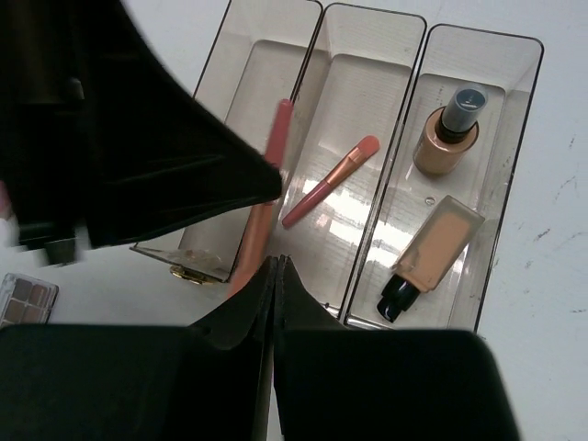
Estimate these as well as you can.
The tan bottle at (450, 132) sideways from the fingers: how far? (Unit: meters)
0.108 m to the right.
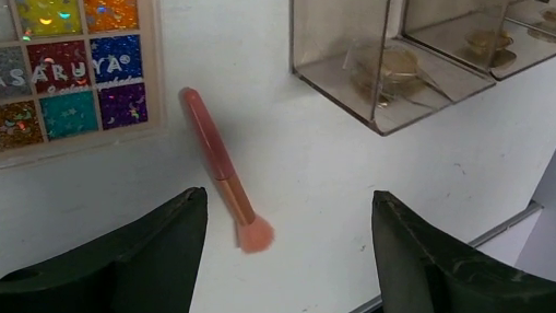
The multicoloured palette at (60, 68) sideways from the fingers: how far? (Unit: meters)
0.079 m to the left.
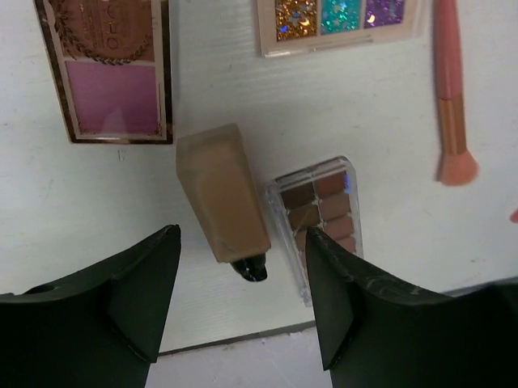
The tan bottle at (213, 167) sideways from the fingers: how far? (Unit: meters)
0.012 m to the left.
